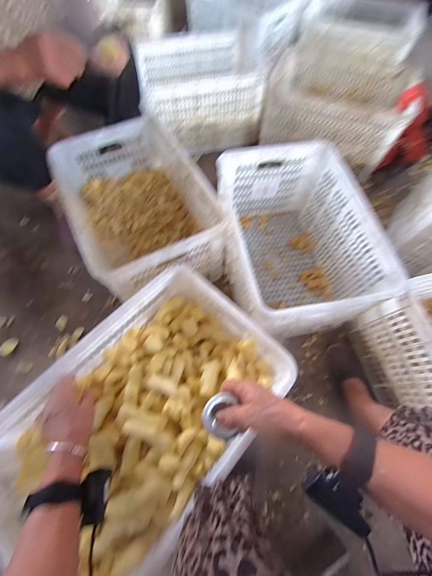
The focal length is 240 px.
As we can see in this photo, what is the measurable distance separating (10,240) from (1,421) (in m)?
0.727

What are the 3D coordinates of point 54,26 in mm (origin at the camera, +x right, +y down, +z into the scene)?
(-445, -720, 652)

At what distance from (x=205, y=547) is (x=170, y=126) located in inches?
47.56

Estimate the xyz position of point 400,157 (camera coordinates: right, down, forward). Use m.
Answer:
(0.759, -0.537, 0.979)

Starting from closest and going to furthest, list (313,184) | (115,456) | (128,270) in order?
(115,456)
(128,270)
(313,184)

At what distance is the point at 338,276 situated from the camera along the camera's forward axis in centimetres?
77.2

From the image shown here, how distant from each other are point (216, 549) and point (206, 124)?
124.7 centimetres

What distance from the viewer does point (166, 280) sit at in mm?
553

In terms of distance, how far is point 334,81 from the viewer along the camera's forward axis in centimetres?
104.0

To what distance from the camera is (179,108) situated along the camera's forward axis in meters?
0.945

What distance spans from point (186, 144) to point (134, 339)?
3.010 ft

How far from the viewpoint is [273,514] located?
593mm

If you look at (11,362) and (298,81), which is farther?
(298,81)

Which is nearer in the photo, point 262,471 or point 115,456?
point 115,456

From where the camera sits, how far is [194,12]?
1.275 meters

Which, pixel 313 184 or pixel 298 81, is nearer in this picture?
pixel 313 184

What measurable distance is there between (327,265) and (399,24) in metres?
1.456

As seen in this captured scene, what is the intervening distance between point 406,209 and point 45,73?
112.0 cm

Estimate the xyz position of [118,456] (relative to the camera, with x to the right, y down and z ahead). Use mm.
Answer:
(-178, 309, 434)

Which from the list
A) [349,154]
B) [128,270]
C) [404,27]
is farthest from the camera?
[404,27]

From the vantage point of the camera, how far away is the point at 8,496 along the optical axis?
414mm

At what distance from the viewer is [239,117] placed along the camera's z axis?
3.395 ft

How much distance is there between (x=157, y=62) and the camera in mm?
1052
